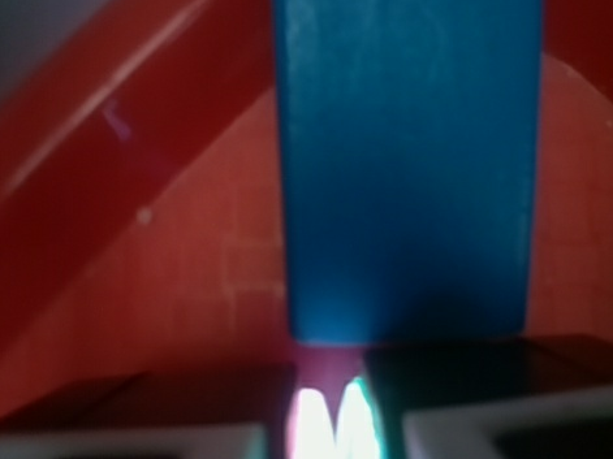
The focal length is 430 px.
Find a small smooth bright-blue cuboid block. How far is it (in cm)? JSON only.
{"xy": [409, 30], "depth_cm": 4.4}
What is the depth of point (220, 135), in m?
0.07
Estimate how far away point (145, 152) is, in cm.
6.1
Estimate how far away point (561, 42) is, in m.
0.07
